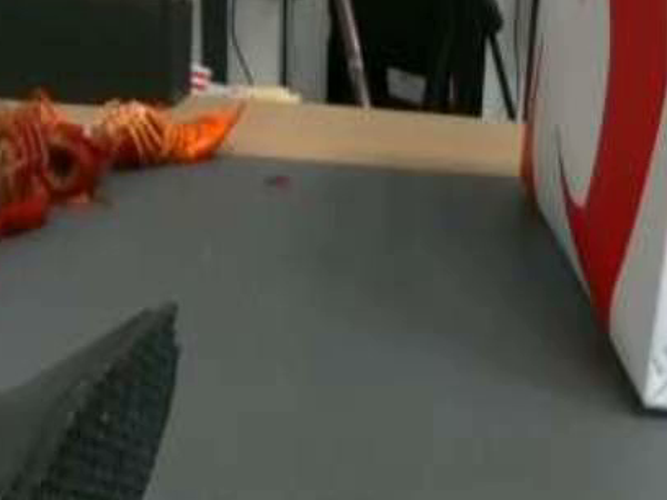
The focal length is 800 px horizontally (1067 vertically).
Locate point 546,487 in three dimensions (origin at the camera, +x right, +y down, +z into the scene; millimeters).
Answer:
(63, 53, 226)

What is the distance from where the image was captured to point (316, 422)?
0.26 m

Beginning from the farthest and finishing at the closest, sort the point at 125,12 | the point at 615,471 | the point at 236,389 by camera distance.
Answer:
the point at 125,12, the point at 236,389, the point at 615,471

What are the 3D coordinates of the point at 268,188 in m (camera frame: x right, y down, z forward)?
(-0.039, -0.029, 0.519)

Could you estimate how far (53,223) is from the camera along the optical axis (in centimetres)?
44.6

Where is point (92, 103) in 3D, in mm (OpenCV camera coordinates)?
(-213, -98, 750)

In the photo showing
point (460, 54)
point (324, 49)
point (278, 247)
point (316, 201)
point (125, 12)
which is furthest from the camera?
point (324, 49)

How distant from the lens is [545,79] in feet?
1.37

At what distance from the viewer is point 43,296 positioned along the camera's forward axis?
357 millimetres

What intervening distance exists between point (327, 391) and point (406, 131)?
44.8cm

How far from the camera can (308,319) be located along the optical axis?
1.109 feet

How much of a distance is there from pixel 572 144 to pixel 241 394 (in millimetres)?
175

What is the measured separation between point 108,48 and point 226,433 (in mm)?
535

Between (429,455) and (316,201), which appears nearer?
(429,455)

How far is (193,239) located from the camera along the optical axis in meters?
0.43

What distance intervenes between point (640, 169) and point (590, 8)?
0.258 ft

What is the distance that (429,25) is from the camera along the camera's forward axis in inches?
106.69

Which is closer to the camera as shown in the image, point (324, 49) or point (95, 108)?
point (95, 108)

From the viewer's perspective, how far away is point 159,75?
0.75 metres

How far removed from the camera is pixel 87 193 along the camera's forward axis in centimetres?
49.6

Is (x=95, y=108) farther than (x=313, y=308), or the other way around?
(x=95, y=108)

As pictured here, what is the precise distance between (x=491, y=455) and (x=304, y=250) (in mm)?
190

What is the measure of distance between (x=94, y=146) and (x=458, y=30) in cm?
183.8
